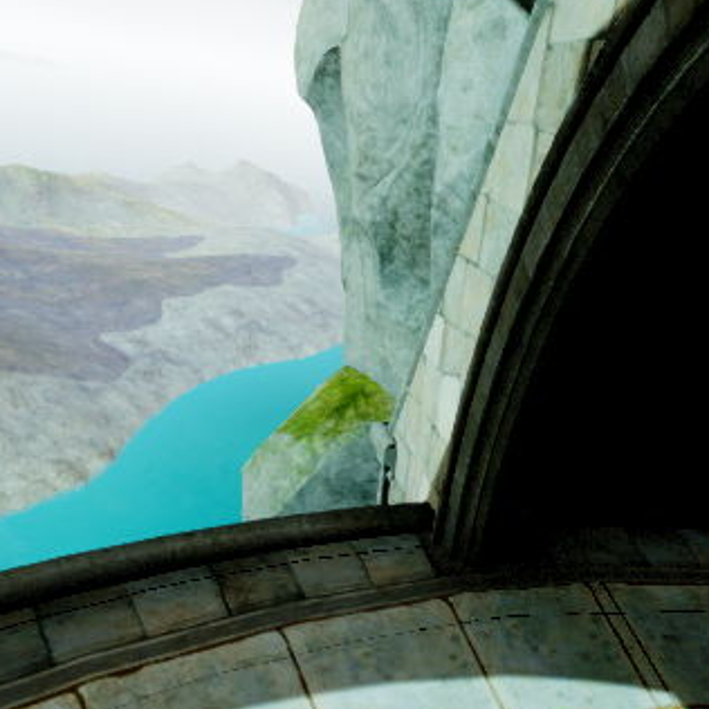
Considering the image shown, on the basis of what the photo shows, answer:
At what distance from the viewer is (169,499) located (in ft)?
115

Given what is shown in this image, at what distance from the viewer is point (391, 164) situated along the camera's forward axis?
6.04 metres

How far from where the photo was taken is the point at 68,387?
38.6 meters

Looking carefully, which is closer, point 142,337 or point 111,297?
point 142,337

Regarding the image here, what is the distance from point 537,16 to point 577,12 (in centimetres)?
37

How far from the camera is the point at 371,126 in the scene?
20.1ft

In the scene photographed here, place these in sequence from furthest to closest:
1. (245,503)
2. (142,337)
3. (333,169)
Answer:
(142,337) > (333,169) > (245,503)

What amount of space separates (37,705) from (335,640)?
54.6 inches

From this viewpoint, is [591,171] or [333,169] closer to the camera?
[591,171]

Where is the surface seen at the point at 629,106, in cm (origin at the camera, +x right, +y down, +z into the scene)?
(111, -99, 279)

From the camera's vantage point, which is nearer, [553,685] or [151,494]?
[553,685]

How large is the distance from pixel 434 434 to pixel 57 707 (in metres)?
2.70

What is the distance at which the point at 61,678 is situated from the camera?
11.9ft

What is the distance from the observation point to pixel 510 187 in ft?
12.8

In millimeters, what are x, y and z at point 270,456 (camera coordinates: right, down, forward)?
(-765, 1003, 7137)

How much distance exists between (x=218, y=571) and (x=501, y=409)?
6.42 ft

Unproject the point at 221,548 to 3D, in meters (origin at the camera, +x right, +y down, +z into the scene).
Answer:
(-0.78, 1.19, 4.53)

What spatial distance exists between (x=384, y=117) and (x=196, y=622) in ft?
13.2

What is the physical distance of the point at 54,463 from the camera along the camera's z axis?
112 feet

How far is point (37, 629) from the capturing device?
3.95 metres

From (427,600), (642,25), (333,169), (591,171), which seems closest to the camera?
(642,25)

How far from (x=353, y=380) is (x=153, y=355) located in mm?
39521

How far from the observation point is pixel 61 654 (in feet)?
12.4
